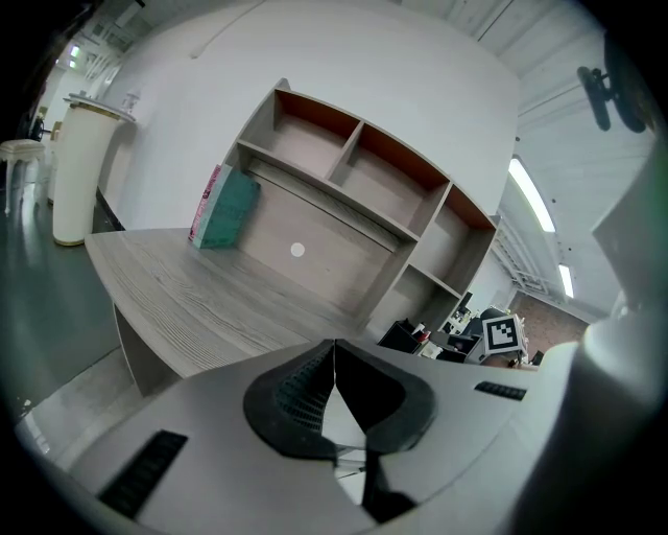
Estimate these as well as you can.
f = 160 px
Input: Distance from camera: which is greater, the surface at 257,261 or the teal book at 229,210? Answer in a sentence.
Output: That's the surface at 257,261.
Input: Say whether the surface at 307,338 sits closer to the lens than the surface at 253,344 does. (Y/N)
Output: N
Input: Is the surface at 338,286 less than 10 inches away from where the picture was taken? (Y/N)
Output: N
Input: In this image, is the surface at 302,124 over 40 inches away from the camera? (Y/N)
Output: N
